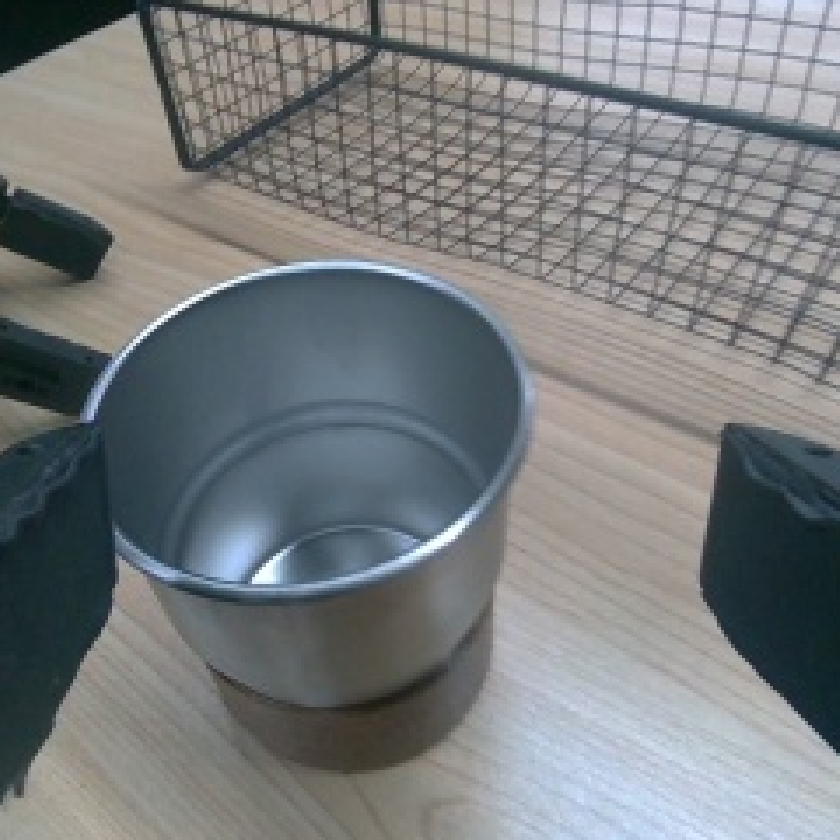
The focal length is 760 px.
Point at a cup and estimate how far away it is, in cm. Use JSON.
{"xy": [320, 509], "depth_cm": 19.5}
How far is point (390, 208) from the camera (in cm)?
31.9
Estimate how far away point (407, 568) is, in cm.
10.5
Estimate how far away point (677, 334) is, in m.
0.25
